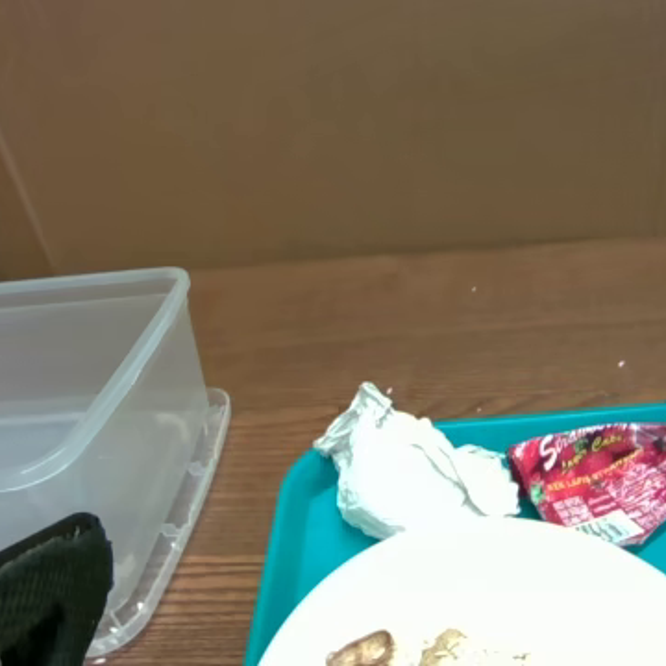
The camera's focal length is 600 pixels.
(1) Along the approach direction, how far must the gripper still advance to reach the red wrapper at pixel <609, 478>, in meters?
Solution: 0.17 meters
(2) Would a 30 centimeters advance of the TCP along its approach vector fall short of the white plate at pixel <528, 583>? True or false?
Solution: False
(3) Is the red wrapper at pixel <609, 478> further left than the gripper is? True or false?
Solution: False
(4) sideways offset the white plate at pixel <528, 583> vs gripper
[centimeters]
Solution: 6 centimeters to the right
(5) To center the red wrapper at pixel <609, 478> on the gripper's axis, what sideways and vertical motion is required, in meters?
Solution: 0.11 meters to the right and 0.13 meters down
